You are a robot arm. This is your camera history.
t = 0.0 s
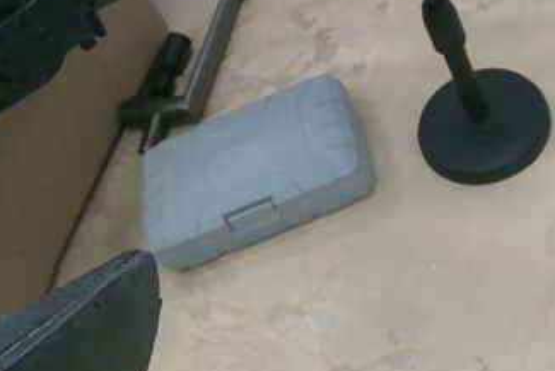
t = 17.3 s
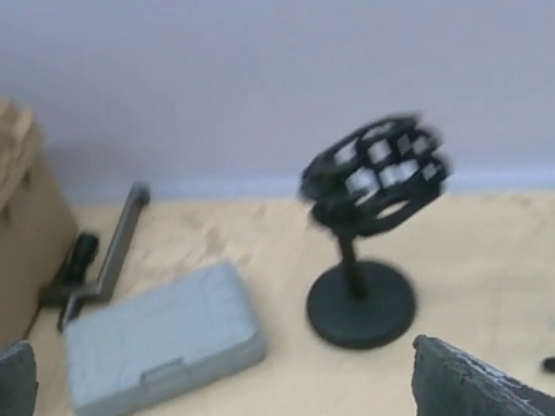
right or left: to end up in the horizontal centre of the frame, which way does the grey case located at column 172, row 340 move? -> right
